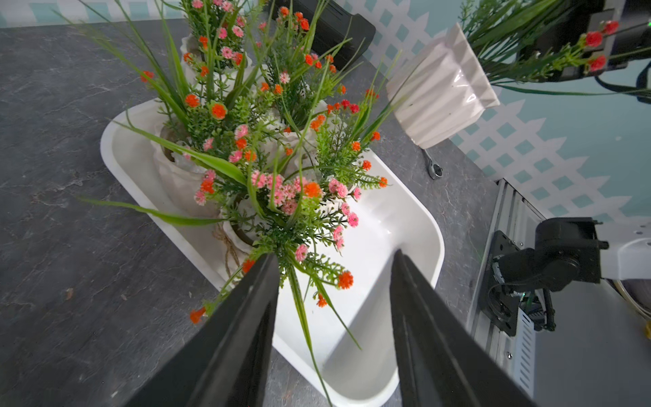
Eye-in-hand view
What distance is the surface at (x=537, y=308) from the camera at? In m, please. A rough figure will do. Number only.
0.41
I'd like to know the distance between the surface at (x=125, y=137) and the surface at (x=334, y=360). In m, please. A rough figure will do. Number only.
0.31
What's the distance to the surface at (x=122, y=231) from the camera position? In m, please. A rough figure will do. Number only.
0.25
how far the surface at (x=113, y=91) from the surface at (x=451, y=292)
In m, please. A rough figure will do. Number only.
0.61
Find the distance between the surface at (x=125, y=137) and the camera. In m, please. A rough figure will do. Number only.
0.22
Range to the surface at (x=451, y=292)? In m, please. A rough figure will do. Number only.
0.38
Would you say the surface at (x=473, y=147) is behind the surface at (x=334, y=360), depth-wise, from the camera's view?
Yes
